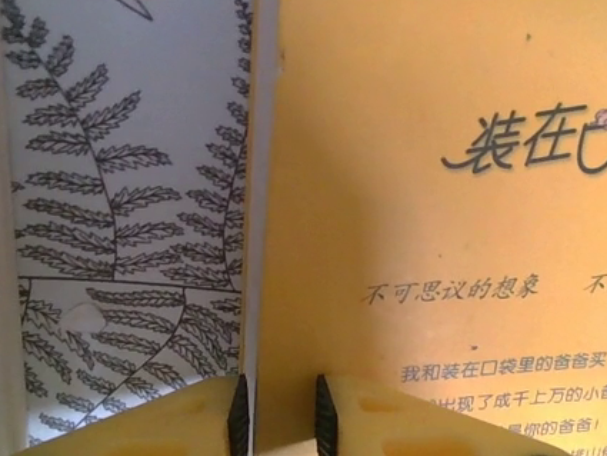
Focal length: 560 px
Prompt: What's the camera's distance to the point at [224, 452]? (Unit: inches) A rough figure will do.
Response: 3 inches

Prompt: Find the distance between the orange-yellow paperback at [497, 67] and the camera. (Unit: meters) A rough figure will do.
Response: 0.08 meters

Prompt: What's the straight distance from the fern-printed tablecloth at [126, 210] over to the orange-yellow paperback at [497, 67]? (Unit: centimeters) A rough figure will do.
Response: 6 centimeters

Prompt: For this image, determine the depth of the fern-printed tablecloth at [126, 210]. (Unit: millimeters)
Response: 89 millimeters

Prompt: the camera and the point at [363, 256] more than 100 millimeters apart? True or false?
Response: False

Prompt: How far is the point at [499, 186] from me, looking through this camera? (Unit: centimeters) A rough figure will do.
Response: 9 centimeters

